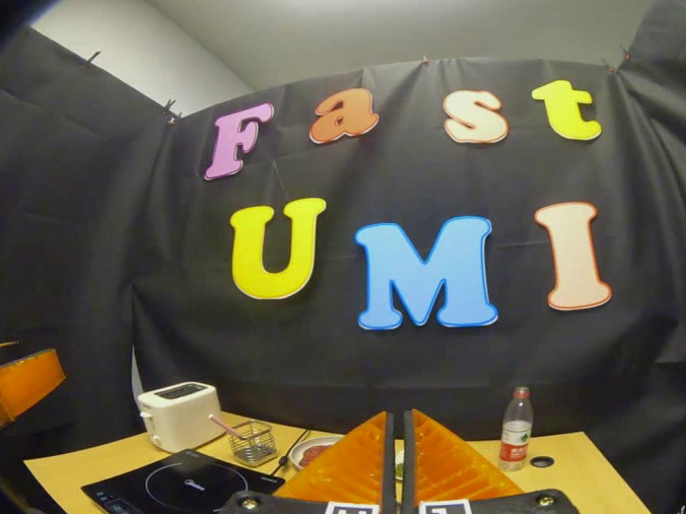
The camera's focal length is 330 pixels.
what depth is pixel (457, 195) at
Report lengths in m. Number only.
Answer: 0.795
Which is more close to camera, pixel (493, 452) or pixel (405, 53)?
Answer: pixel (493, 452)
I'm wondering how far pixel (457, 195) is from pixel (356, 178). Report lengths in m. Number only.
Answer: 0.294
